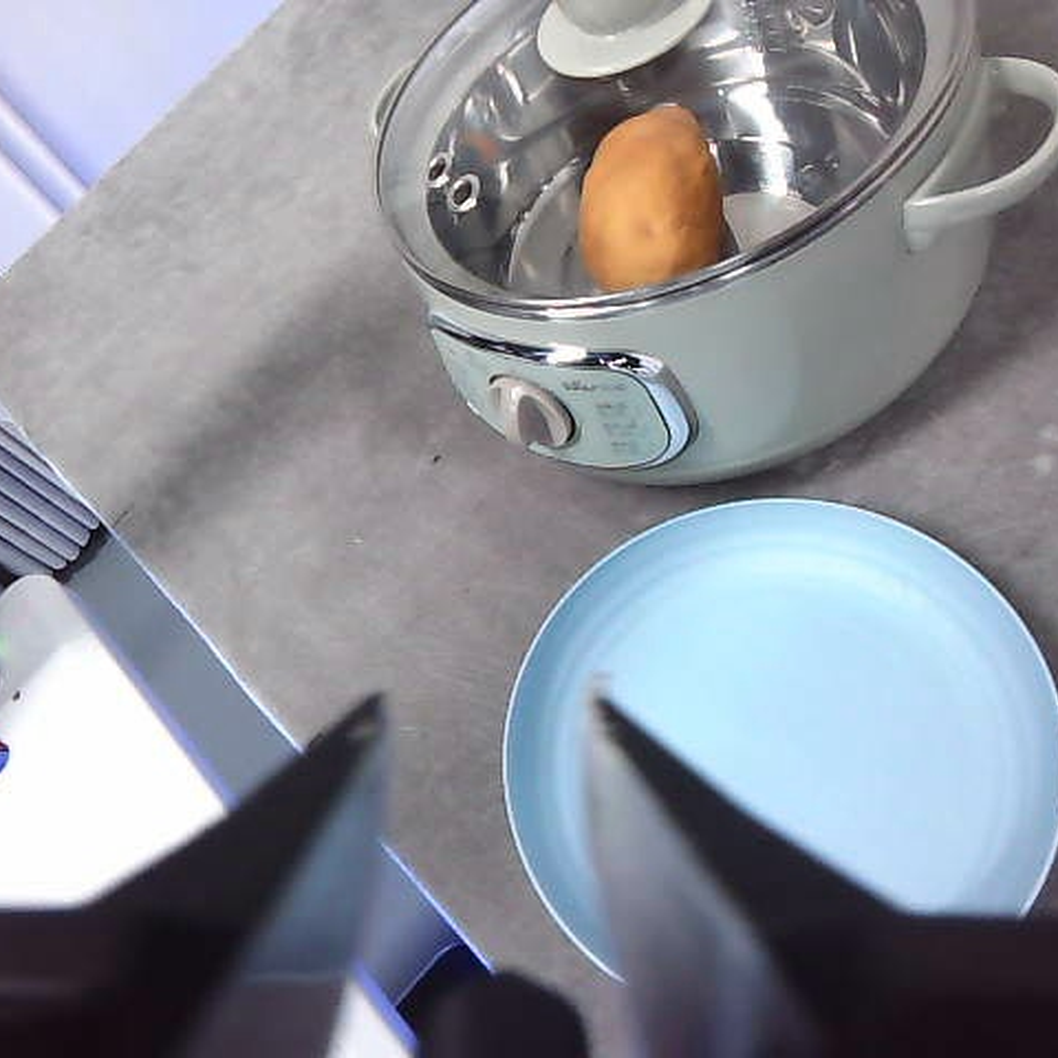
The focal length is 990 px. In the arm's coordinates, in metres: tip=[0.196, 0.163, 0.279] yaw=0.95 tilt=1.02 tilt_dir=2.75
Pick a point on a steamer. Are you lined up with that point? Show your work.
Steamer: at (735, 329)
Going straight down, the gripper lands at: (744, 1031)
Offset right in the picture ≈ 0.041 m
Offset up in the picture ≈ 0.205 m
Picture right, in the arm's axes = (cos(yaw), sin(yaw)) = (cos(0.95), sin(0.95)) = (0.582, 0.813)
Picture up, in the arm's axes = (-sin(yaw), cos(yaw)) = (-0.813, 0.582)
Move = offset right · picture right + offset up · picture up = 0.041 · (0.582, 0.813) + 0.205 · (-0.813, 0.582) = (-0.143, 0.153) m
Target = tip + move = (0.196, 0.163) + (-0.143, 0.153) = (0.053, 0.316) m
Distance to move = √((-0.143)² + 0.153²) = 0.209 m
Lined up (within 0.02 m)? 0.209 ≥ 0.02, so no
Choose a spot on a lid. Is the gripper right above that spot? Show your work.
Lid: at (611, 40)
Going straight down, the gripper lands at: (744, 1031)
Offset right in the picture ≈ 0.017 m, after correcting for the viewing angle (in raw pixels, the point is left of the landing spot)
Offset up in the picture ≈ 0.310 m
Picture right, in the arm's axes = (cos(yaw), sin(yaw)) = (cos(0.95), sin(0.95)) = (0.582, 0.813)
Picture up, in the arm's axes = (-sin(yaw), cos(yaw)) = (-0.813, 0.582)
Move = offset right · picture right + offset up · picture up = 0.017 · (0.582, 0.813) + 0.310 · (-0.813, 0.582) = (-0.242, 0.194) m
Target = tip + move = (0.196, 0.163) + (-0.242, 0.194) = (-0.046, 0.357) m
Distance to move = √((-0.242)² + 0.194²) = 0.310 m
Lined up (within 0.02 m)? 0.310 ≥ 0.02, so no
